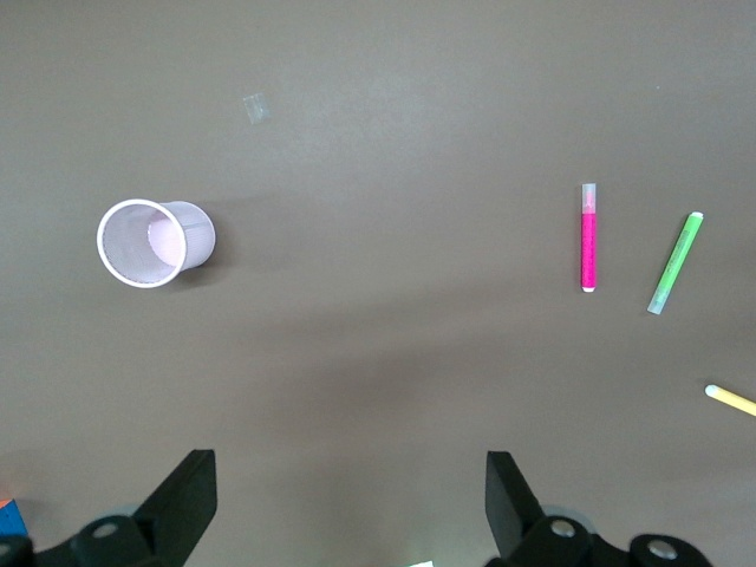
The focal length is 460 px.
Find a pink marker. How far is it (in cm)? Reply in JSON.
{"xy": [588, 188], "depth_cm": 54.5}
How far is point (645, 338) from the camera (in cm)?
58.6
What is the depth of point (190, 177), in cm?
54.2
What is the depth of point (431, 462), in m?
0.619
